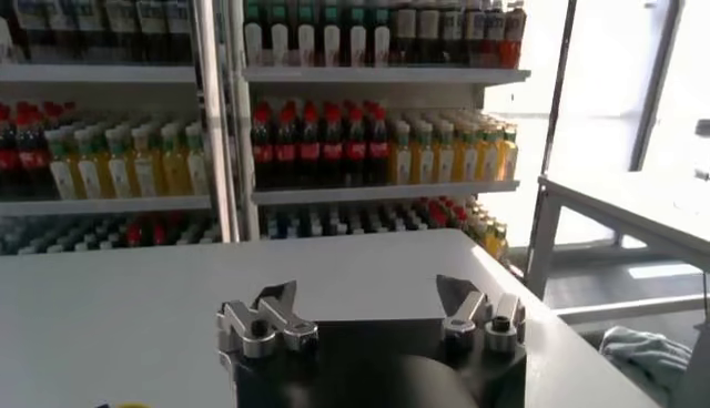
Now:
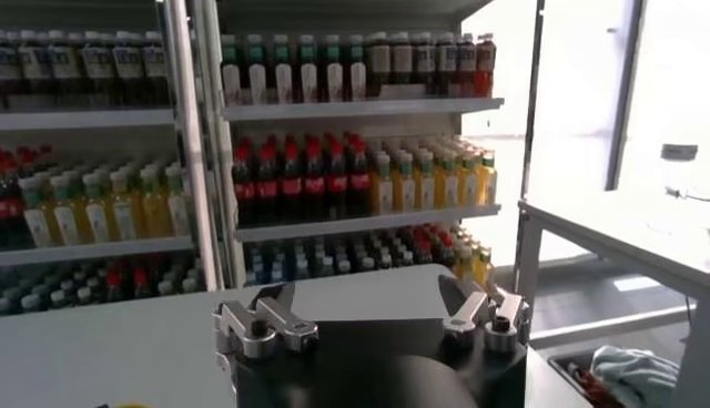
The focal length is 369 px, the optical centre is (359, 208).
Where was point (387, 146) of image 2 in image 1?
[407, 116]
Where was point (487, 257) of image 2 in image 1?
[502, 234]
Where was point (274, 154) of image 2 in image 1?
[293, 118]
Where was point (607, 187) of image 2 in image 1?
[631, 168]
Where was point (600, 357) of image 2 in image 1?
[610, 337]
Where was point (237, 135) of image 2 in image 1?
[257, 97]
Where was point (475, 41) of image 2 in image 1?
[504, 9]
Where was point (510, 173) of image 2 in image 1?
[532, 150]
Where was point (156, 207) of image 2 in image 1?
[176, 166]
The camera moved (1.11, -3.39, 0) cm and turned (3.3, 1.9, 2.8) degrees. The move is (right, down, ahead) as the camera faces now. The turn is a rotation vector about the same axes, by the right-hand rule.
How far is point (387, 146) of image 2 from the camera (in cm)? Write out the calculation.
Match in image 1: (407, 116)
Lens distortion: small
Without the rotation = (407, 116) rotated by (-3.3, -1.9, -2.8) degrees = (390, 137)
Shift in y = 137 - 146 = -9 px, too small to triangulate
Depth by eye ≈ 131.2 cm
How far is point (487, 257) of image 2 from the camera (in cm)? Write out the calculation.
Match in image 1: (502, 234)
Lens distortion: small
Without the rotation = (502, 234) rotated by (-3.3, -1.9, -2.8) degrees = (490, 248)
Shift in y = 248 - 257 = -9 px, too small to triangulate
Depth by eye ≈ 128.0 cm
